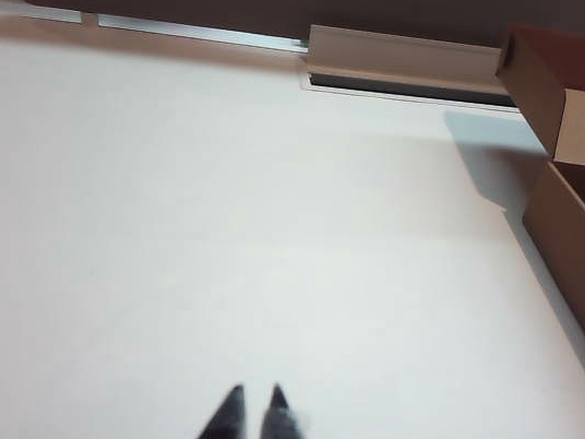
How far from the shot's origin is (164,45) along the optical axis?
700mm

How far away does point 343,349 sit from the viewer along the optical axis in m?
0.297

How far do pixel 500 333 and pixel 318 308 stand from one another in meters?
0.121

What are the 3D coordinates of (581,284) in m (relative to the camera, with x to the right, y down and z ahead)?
(0.202, 0.045, 0.343)

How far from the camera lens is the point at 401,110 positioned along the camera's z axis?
620 millimetres

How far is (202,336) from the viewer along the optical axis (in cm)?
29.1

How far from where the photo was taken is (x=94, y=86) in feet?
1.815

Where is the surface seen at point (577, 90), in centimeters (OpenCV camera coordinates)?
(34.1, -15.5, 58.2)

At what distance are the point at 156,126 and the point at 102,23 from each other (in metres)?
0.332

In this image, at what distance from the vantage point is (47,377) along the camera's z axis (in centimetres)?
25.9

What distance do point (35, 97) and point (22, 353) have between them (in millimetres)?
333

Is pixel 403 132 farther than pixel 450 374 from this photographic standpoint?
Yes

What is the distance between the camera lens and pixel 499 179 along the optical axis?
502 millimetres

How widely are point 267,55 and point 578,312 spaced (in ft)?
1.786

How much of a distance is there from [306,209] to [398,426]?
0.197 m

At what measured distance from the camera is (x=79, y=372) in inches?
10.38

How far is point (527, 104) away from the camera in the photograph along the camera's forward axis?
467 mm

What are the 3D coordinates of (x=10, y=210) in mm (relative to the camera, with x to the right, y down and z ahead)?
(-202, -7, 363)

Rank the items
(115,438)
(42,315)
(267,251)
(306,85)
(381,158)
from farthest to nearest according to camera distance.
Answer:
(306,85) → (381,158) → (267,251) → (42,315) → (115,438)

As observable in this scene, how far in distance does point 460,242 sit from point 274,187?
0.535 ft

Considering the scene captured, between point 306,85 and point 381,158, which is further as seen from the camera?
point 306,85

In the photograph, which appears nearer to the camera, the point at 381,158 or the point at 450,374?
the point at 450,374

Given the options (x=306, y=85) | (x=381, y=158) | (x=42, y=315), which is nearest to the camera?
(x=42, y=315)
